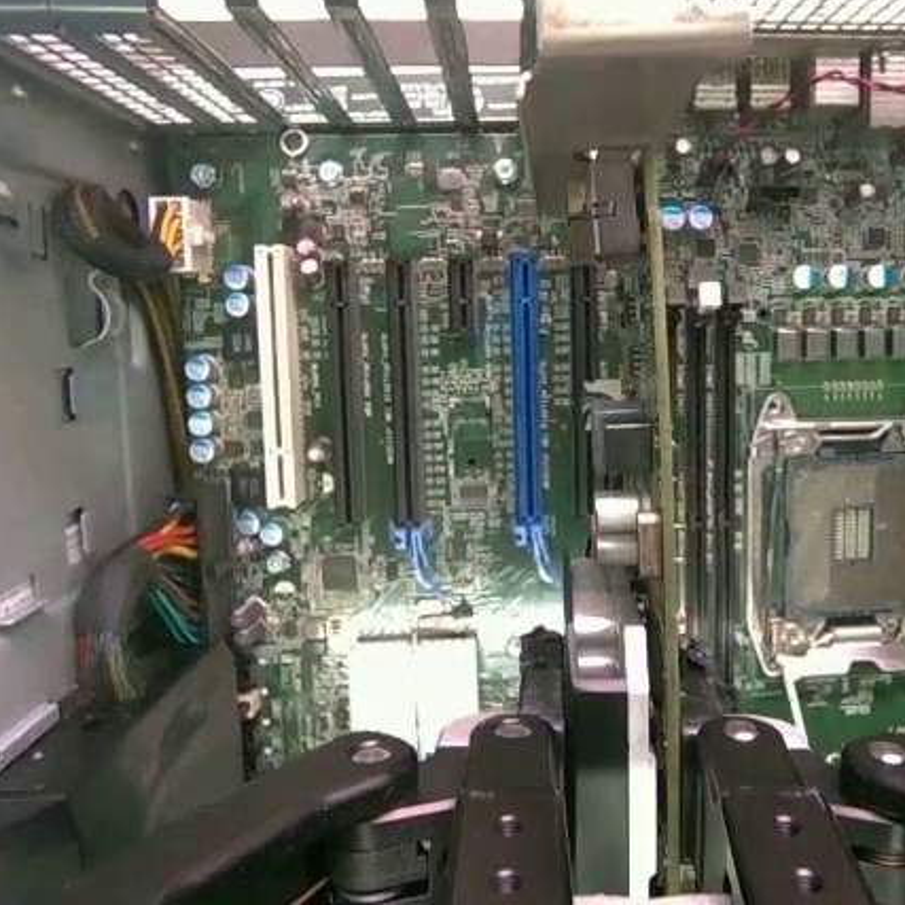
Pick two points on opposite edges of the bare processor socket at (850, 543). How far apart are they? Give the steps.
Real size ≈ 8.0 cm
Edges: (848, 421), (852, 646)
Apparent size = √((852 − 848)² + (646 − 421)²) = 225 px
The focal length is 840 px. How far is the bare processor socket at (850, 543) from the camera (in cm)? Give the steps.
Distance from the camera = focal length × real size ÷ apparent size = 840 × 8.0 ÷ 225 = 29.9 cm
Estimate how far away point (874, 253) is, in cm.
29.2
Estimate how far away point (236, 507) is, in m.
0.283
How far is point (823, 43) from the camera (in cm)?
25.3
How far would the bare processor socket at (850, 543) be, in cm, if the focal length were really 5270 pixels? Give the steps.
Distance from the camera = focal length × real size ÷ apparent size = 5270 × 8.0 ÷ 225 = 187.4 cm
